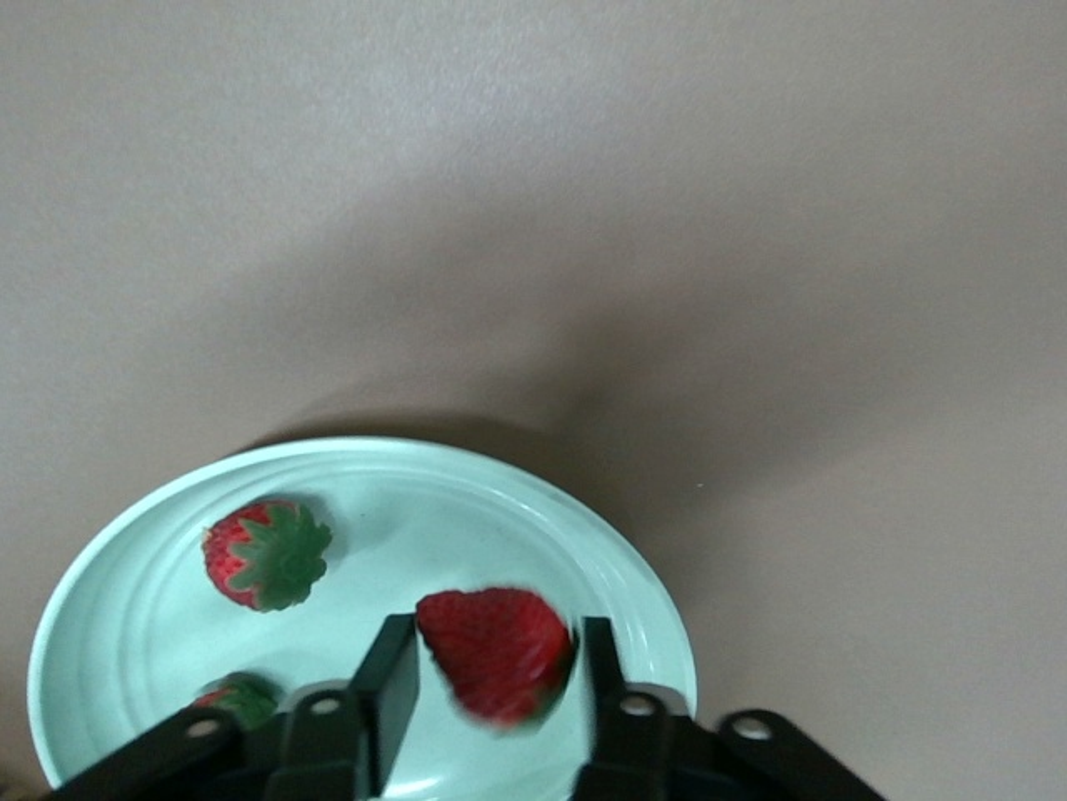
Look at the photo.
Can you estimate how wide the red strawberry actually is in cm? Reply in plain English.
2.8 cm wide.
Say the depth of the plate. In cm, please. Reply in plain English.
That's 19.8 cm.
